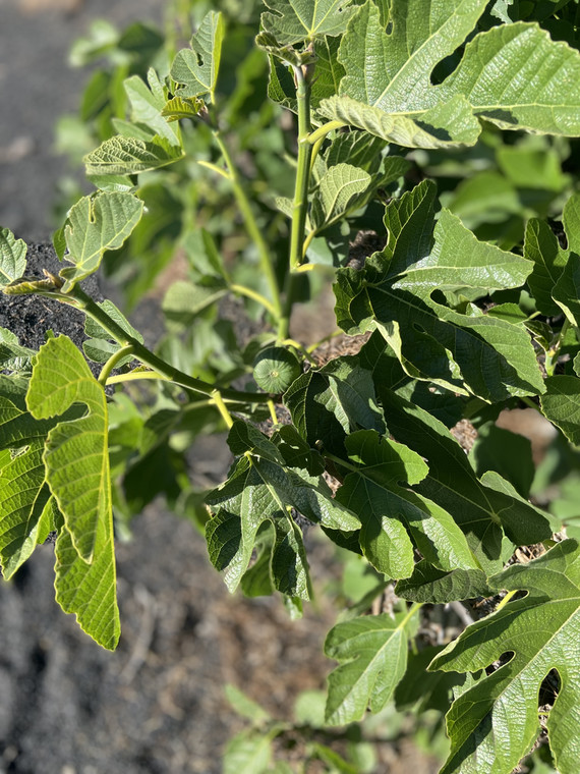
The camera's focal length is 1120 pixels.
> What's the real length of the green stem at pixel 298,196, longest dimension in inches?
Roughly 5.7 inches
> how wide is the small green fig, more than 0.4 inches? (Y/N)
Y
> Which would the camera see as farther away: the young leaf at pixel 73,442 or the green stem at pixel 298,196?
The green stem
